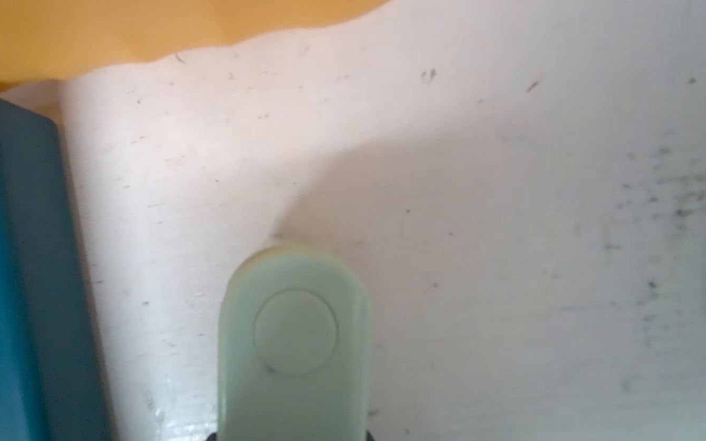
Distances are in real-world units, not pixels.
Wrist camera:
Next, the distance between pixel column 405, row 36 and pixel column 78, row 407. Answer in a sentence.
They're about 5.1 inches apart.
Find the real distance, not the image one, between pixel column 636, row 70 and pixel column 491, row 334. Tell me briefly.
Around 2.9 inches, point to point.
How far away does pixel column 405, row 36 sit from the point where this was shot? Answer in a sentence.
I'd say 4.1 inches.
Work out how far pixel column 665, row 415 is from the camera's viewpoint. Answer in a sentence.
I'd estimate 4.3 inches.
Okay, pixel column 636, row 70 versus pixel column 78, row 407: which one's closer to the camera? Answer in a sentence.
Pretty sure it's pixel column 78, row 407.
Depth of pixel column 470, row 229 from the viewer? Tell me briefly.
Estimated at 4.1 inches.
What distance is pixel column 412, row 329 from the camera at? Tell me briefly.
Roughly 4.1 inches.
